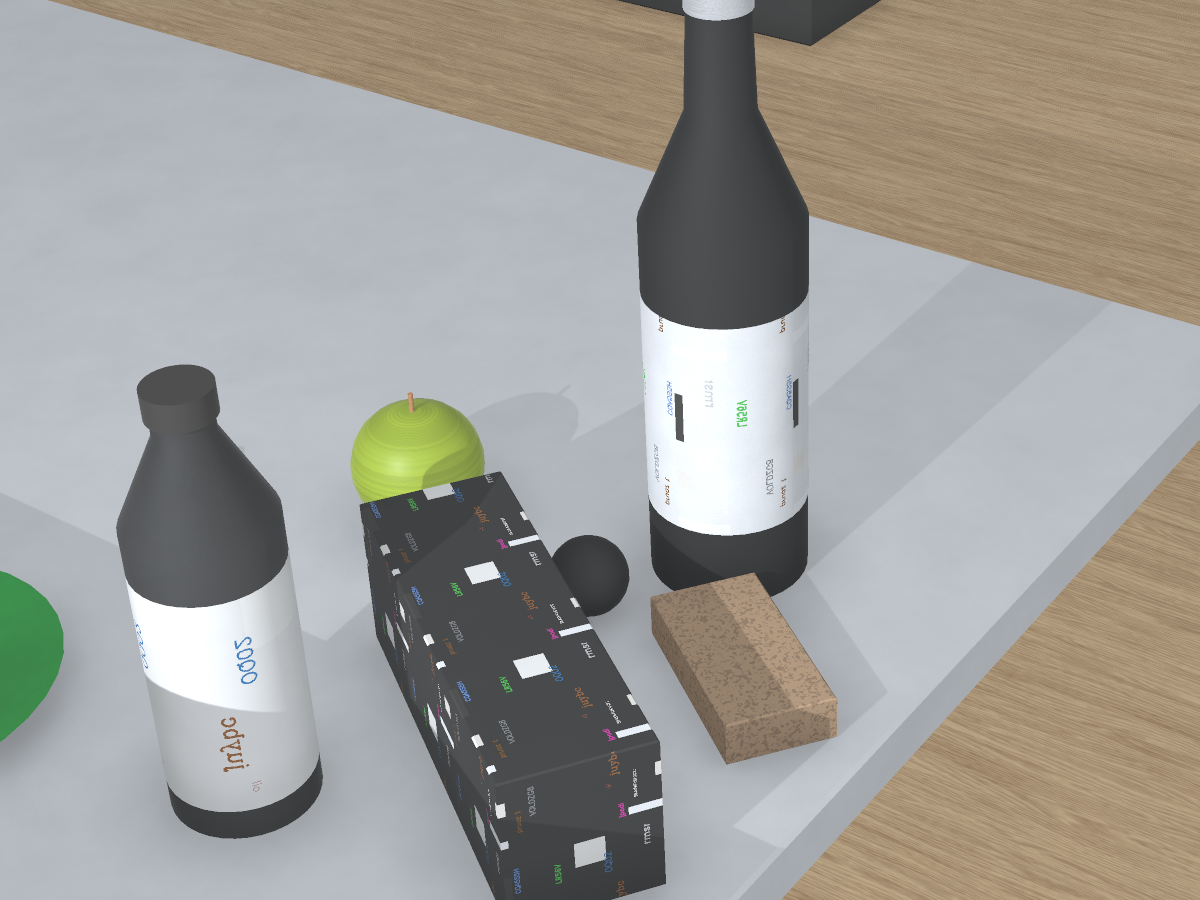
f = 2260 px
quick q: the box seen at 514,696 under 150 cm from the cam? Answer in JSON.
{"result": true}
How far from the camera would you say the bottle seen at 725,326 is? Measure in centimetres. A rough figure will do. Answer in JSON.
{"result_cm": 99}
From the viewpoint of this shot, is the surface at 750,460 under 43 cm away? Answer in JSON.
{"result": false}
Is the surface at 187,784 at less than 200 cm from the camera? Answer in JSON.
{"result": true}
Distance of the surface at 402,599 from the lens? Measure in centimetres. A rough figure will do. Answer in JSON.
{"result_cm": 96}
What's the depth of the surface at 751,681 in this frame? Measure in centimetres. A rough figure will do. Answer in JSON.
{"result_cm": 98}
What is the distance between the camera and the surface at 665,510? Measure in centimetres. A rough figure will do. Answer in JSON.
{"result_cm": 106}
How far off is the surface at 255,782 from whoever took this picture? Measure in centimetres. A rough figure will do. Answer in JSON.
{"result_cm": 94}
